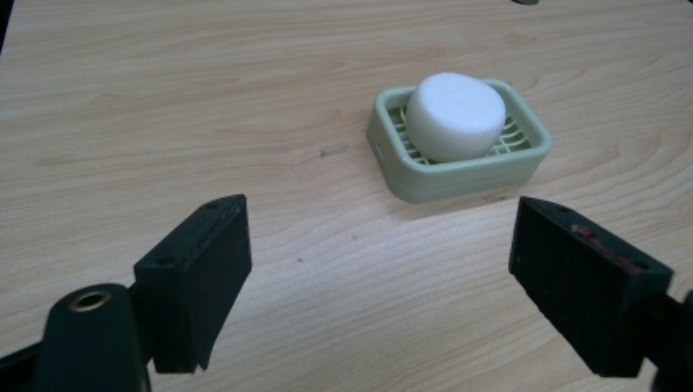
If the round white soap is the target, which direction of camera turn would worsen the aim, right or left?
left
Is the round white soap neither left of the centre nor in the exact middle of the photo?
yes
